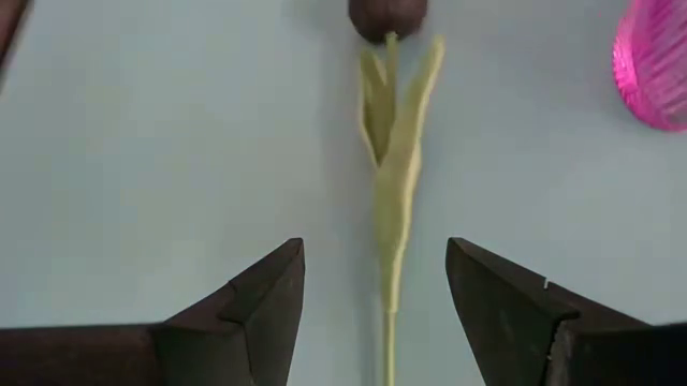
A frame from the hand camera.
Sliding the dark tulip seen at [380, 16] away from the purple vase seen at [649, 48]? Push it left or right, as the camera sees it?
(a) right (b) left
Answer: (b) left
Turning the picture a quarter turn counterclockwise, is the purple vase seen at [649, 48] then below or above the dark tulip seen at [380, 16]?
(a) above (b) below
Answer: (a) above
